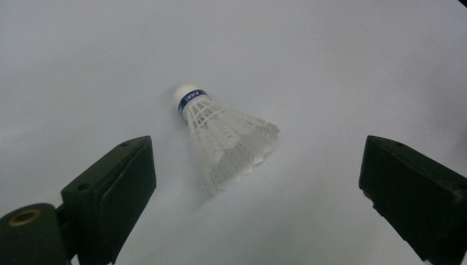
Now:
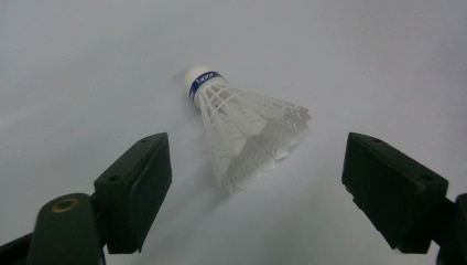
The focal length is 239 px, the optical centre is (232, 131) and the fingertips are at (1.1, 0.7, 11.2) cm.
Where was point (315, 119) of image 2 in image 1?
[284, 132]
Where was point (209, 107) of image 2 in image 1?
[195, 122]
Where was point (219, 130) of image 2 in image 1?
[202, 142]
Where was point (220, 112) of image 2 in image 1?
[204, 127]
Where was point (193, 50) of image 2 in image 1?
[182, 68]
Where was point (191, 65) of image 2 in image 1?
[179, 82]
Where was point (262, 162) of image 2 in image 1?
[241, 167]
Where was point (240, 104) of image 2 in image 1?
[220, 121]
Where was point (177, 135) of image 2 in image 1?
[167, 143]
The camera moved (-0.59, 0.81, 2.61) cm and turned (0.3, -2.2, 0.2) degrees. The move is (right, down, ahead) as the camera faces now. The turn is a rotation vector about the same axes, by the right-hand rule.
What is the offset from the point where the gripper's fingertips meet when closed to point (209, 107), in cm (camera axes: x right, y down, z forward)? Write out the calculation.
In image 1: (195, 122)
Lens distortion: small
With the camera's turn undone = (195, 122) rotated by (-0.3, 2.2, -0.2) degrees = (204, 123)
Parallax in y = 123 − 107 = 16 px
Pixels from centre = 123 − 131 = -8 px
Depth = (focal length × move down − pixels from centre × move ahead) / parallax = (239 × 0.81 − (-8) × 2.61) / 16 = (193.59 − (-20.88)) / 16 = 214.47 / 16 = 13.4 cm
Right of the camera = (x − centre x) × depth / focal length = (209 − 232) × 13.4 / 239 = -1.3 cm
Down from the camera = (y − centre y) × depth / focal length = (107 − 131) × 13.4 / 239 = -1.3 cm
Offset = (right, down, depth) − fingertips = (-1.3, -1.3, 13.4) − (1.1, 0.7, 11.2) = (-2.4, -2.0, 2.2) cm
Between the fingers? no
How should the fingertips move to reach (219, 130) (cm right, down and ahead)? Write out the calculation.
In image 1: (202, 142)
Lens distortion: small
With the camera's turn undone = (202, 142) rotated by (-0.3, 2.2, -0.2) degrees = (211, 143)
Parallax in y = 143 − 130 = 13 px
Pixels from centre = 143 − 131 = 12 px
Depth = (focal length × move down − pixels from centre × move ahead) / parallax = (239 × 0.81 − 12 × 2.61) / 13 = (193.59 − 31.32) / 13 = 162.27 / 13 = 12.5 cm
Right of the camera = (x − centre x) × depth / focal length = (219 − 232) × 12.5 / 239 = -0.7 cm
Down from the camera = (y − centre y) × depth / focal length = (130 − 131) × 12.5 / 239 = -0.1 cm
Offset = (right, down, depth) − fingertips = (-0.7, -0.1, 12.5) − (1.1, 0.7, 11.2) = (-1.8, -0.8, 1.3) cm
Between the fingers? maybe
